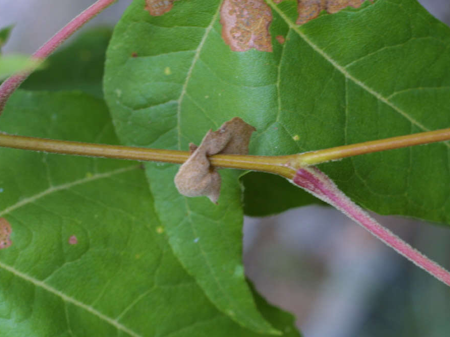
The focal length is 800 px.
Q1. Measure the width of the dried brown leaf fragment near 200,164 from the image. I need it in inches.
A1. About 0.4 in.

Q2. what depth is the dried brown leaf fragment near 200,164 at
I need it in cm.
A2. About 16.5 cm.

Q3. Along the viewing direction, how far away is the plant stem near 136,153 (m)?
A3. About 0.168 m.

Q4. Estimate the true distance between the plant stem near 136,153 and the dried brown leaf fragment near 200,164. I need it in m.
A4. About 0.014 m.

